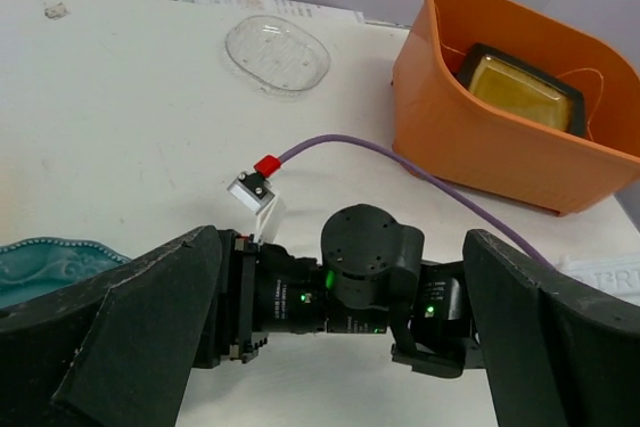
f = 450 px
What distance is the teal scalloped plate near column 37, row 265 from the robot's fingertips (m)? 0.349 metres.
